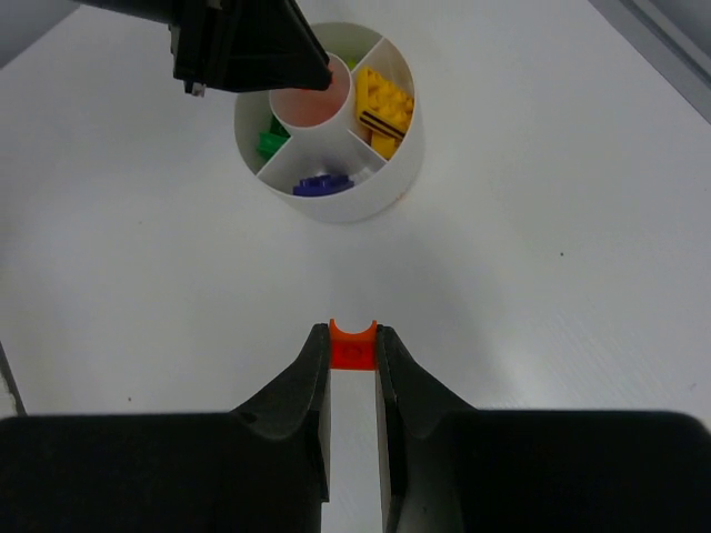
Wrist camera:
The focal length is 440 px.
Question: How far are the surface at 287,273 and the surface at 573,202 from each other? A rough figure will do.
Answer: 10 inches

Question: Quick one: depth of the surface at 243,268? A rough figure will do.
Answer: 17 inches

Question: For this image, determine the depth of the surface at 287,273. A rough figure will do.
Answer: 17 inches

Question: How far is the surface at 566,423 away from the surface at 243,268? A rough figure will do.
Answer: 17 inches

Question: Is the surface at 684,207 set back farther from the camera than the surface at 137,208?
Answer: no

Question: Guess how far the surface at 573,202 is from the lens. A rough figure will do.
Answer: 15 inches

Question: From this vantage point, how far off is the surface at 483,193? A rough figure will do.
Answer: 15 inches

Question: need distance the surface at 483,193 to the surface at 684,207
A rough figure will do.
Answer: 6 inches

